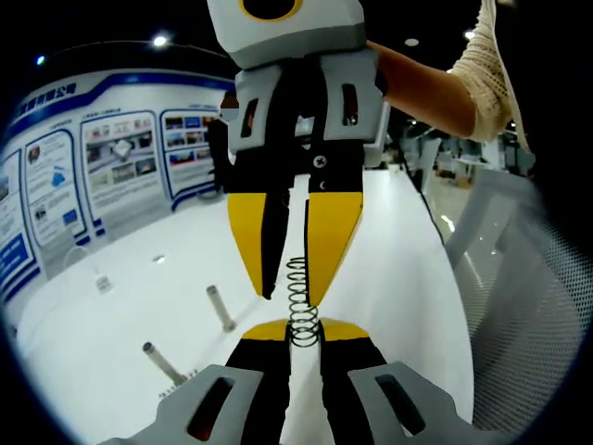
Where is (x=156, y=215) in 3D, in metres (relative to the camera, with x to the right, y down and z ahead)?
(-1.549, -0.126, 1.710)

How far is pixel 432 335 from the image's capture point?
5.51 inches

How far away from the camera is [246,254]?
0.269ft

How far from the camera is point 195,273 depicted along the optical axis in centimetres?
31.5

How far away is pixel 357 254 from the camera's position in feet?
1.043

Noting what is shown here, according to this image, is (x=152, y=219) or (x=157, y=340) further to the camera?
(x=152, y=219)

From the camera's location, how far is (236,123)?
0.089 m

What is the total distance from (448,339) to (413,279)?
108 millimetres

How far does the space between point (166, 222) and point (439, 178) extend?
5155 millimetres

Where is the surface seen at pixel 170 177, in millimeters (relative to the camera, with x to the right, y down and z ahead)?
(-1454, -561, 1828)

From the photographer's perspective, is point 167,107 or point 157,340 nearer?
point 157,340

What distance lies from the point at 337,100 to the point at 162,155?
2.344 m

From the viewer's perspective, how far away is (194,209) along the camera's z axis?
38.13 inches

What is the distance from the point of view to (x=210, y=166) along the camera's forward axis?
2313 mm

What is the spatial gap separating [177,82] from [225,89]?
0.835 meters

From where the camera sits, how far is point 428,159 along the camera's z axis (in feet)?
3.362

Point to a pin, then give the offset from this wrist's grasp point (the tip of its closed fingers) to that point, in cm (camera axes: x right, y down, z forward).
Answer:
(220, 307), offset (-8.5, 2.4, 6.3)

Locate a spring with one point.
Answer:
[303,314]

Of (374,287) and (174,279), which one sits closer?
(374,287)
